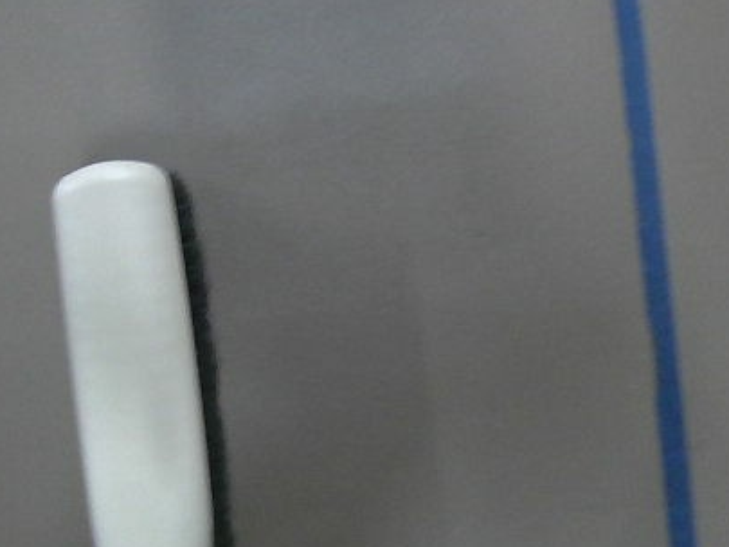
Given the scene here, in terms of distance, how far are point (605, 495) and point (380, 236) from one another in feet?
0.426

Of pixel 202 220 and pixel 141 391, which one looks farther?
pixel 202 220

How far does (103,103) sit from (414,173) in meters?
0.125

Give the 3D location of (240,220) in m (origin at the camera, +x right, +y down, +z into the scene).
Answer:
(-0.048, -0.021, 0.323)

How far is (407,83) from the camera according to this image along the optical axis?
0.326 meters

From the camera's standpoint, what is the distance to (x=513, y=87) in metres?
0.327

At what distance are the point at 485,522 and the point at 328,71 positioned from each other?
184mm

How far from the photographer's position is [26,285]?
32.1 cm

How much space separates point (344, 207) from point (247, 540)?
0.442ft

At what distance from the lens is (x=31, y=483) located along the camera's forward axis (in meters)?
0.317

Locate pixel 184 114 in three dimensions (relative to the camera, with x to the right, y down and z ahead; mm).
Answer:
(-71, -62, 324)

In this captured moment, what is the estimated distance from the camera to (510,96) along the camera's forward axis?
1.072 ft

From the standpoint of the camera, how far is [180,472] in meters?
0.276

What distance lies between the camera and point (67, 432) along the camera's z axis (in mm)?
318

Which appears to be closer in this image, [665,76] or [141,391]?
[141,391]

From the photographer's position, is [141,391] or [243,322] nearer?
[141,391]

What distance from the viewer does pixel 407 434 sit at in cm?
32.0

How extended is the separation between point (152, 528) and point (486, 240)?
0.531 ft

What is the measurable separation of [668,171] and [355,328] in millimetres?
132

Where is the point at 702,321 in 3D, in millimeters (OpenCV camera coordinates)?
(126, 18, 323)

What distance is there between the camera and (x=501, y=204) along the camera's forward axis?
12.78 inches
